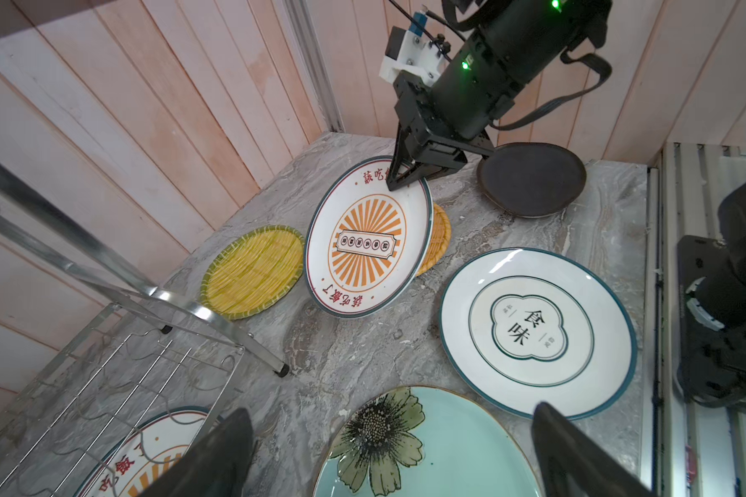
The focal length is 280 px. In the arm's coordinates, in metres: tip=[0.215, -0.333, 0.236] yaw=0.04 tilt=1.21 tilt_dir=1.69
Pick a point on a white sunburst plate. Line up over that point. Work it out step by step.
White sunburst plate: pixel (367, 237)
Where the gripper would land: (441, 488)
Gap right in the picture ≈ -0.054 m
Gap up in the picture ≈ 0.206 m
Picture right, in the arm's axes = (cos(yaw), sin(yaw)) = (cos(0.04), sin(0.04)) = (0.999, 0.040)
Picture up, in the arm's axes = (-sin(yaw), cos(yaw)) = (-0.040, 0.999)
Move = gap right · picture right + gap up · picture up = -0.054 · (0.999, 0.040) + 0.206 · (-0.040, 0.999) = (-0.062, 0.204) m
Goal = tip + move = (0.215, -0.333) + (-0.062, 0.204) = (0.153, -0.129) m
Distance to move = √((-0.062)² + 0.204²) = 0.213 m
Lined up already (within 0.02 m)? 0.213 ≥ 0.02, so no
